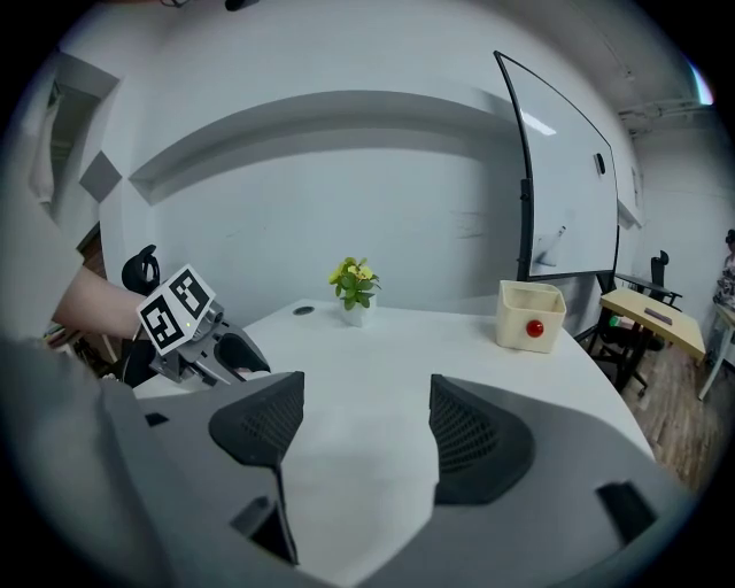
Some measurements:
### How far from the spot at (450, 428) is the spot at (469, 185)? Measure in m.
0.90 m

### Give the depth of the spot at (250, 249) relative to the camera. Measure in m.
0.64 m

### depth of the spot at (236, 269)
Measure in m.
0.66 m

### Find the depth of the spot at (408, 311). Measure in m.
0.46 m

